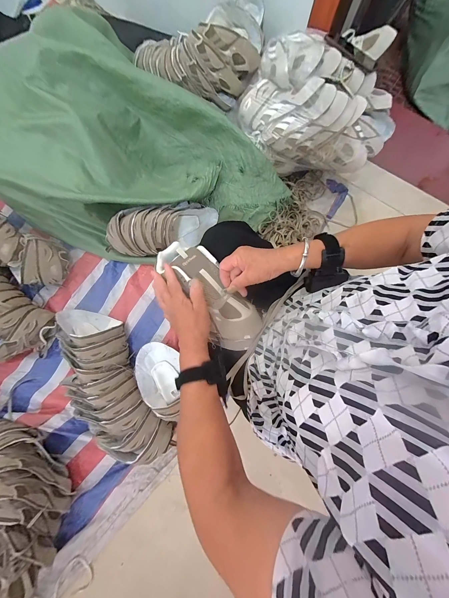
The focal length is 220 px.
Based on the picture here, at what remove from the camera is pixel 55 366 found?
0.756m

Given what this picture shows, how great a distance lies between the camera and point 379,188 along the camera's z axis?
3.016 feet

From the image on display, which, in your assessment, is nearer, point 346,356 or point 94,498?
point 346,356

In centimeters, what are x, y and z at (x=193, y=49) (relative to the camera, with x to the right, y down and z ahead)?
(-9.8, -78.2, 68.0)

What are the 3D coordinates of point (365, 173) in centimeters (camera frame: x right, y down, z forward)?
(59.2, -53.0, 91.4)

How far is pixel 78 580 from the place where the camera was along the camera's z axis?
2.192 ft

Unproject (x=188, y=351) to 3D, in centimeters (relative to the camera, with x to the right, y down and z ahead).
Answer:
(-5.6, 8.0, 33.5)

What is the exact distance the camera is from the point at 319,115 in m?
0.639

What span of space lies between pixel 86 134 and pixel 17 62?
7.98 inches

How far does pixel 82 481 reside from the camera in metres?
0.717

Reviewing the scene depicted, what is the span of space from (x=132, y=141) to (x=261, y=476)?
1234 mm

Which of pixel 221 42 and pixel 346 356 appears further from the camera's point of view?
pixel 221 42

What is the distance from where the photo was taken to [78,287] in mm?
822

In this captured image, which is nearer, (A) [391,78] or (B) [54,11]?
(B) [54,11]

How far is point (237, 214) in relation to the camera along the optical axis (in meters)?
0.807

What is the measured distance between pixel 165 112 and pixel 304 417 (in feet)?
3.080

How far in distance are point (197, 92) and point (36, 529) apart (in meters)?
1.433

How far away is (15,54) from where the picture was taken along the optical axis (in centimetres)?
56.8

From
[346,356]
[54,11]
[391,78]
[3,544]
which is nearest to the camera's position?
[346,356]

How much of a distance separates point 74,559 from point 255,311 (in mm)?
1012

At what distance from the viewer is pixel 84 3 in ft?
3.573

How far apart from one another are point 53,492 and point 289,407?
85.0 centimetres

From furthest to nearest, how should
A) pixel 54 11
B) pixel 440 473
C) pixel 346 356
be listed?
pixel 54 11, pixel 346 356, pixel 440 473
